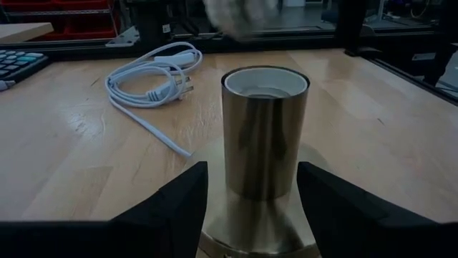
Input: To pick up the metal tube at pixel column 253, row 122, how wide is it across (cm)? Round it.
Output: It measures about 4 cm.
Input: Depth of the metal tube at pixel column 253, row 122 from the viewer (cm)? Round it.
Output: Depth: 10 cm.
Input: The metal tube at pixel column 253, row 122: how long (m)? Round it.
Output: About 0.07 m.
